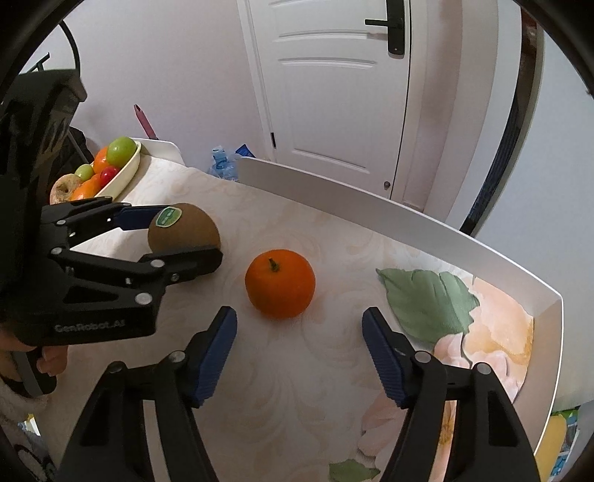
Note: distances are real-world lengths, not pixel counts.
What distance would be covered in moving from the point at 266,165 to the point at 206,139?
103.2 centimetres

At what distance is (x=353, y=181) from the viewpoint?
119.2cm

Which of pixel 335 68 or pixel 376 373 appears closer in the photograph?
pixel 376 373

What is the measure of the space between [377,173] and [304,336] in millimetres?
1112

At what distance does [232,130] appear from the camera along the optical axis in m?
1.060

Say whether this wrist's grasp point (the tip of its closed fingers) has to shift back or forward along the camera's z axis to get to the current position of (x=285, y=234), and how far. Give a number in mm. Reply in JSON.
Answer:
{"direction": "forward", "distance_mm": 31}

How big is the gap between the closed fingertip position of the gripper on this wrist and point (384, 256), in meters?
0.065

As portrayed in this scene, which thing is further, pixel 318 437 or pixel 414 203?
pixel 414 203

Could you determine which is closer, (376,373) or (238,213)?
(376,373)

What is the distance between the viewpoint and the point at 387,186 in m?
1.075

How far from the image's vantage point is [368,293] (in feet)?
0.424

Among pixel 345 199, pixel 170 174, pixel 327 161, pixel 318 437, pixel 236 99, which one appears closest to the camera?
pixel 318 437

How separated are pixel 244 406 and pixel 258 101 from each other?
1.364 meters

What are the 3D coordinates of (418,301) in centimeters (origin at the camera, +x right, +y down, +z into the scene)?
(7.1, 2.8, 11.9)

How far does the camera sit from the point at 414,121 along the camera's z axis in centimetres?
72.5

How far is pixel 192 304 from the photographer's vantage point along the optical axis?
137 mm

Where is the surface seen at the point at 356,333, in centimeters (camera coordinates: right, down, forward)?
(3.2, 4.4, 11.7)

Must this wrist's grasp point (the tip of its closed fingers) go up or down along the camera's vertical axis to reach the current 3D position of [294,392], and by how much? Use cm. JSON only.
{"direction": "down", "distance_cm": 3.5}

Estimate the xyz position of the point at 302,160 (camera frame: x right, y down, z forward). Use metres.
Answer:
(0.027, -0.556, 1.281)

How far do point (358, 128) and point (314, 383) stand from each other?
3.541 ft

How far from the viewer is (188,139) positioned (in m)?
0.873

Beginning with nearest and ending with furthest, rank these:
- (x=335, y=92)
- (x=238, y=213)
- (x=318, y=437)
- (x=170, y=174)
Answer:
(x=318, y=437) → (x=238, y=213) → (x=170, y=174) → (x=335, y=92)

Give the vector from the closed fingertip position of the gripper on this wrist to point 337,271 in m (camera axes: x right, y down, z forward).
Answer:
(0.024, -0.025, 0.010)

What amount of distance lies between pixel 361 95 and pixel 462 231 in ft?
2.929

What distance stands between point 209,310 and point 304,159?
1284 mm

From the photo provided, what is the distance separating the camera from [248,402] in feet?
0.326

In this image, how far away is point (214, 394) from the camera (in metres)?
0.102
